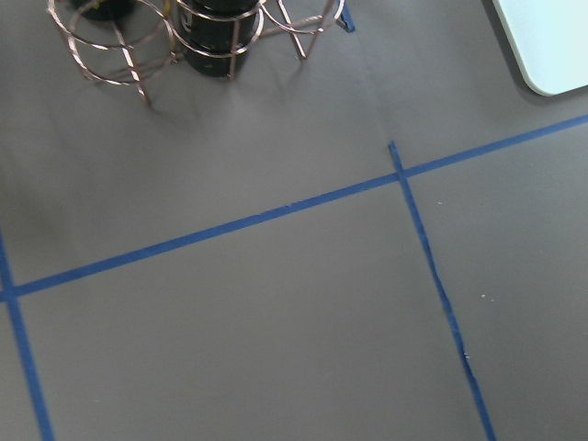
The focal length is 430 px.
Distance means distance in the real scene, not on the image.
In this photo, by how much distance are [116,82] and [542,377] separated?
0.55m

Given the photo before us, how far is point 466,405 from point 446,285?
130 millimetres

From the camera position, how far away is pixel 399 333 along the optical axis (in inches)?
17.96

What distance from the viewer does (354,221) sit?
0.46m

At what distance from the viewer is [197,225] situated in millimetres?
427

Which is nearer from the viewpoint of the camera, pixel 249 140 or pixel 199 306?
pixel 199 306

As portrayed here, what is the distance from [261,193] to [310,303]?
125mm

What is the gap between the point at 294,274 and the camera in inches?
17.37

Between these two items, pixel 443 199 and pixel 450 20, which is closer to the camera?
pixel 443 199

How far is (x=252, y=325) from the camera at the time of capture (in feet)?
1.40

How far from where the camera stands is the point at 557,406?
484mm

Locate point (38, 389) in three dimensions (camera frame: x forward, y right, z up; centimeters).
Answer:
(37.9, -22.8, -14.9)

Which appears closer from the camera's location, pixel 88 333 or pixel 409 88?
pixel 88 333

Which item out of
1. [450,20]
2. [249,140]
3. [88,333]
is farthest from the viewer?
[450,20]

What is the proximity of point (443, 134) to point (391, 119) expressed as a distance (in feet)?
0.21

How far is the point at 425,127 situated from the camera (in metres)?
0.50

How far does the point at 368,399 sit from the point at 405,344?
6.8cm

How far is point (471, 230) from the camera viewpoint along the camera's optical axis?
491 millimetres

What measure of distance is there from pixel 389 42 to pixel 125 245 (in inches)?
14.63

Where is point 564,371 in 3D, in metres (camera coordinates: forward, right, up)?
(0.492, 0.314, -0.173)

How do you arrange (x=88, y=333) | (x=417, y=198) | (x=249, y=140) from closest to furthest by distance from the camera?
(x=88, y=333)
(x=249, y=140)
(x=417, y=198)

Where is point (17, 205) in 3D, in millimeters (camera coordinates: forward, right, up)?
(396, -257, 16)

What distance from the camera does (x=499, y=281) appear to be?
0.49 metres
